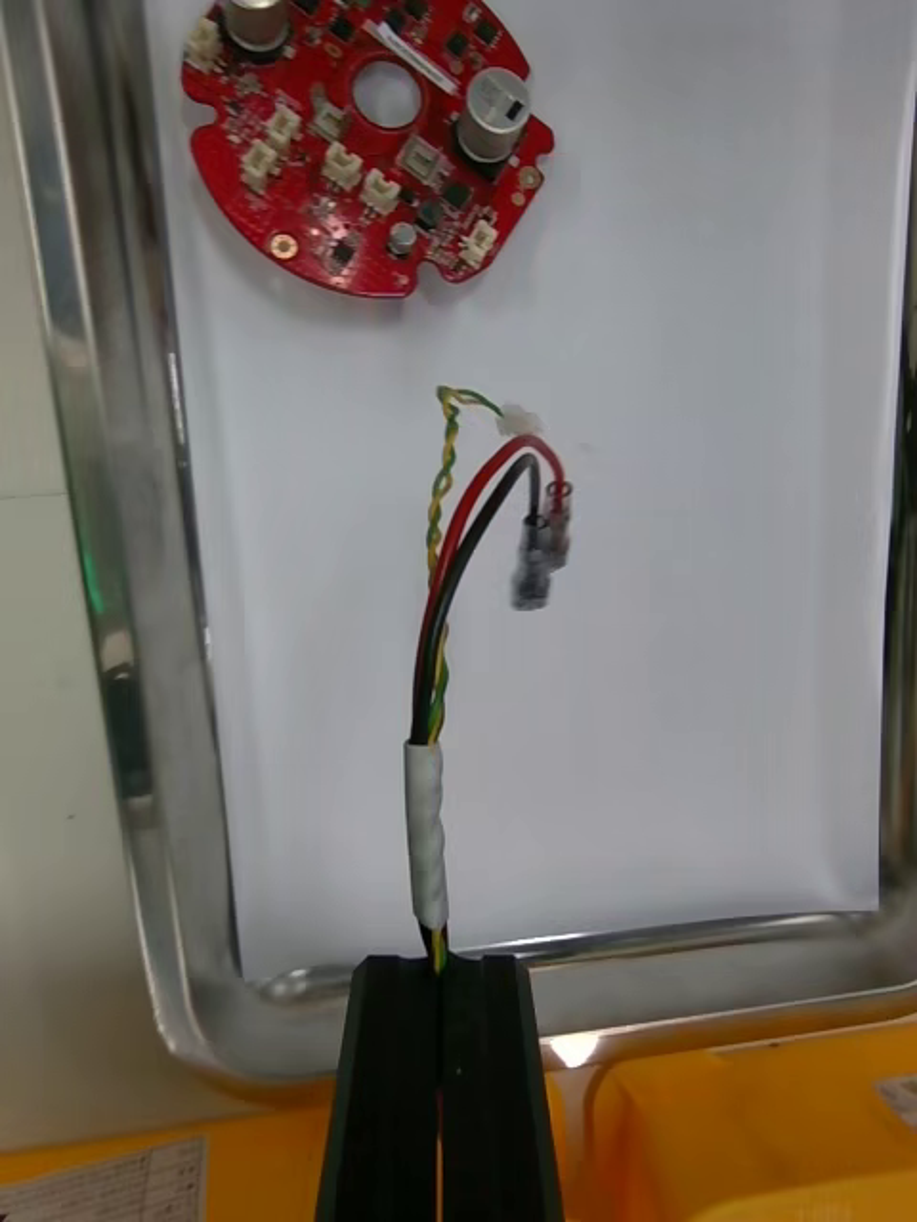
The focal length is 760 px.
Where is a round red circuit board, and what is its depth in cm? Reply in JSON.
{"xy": [363, 155], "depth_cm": 19.0}
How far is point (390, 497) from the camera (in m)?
0.217
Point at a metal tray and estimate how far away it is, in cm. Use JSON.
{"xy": [94, 573], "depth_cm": 18.6}
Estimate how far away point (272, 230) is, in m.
0.187
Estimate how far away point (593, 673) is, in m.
0.233
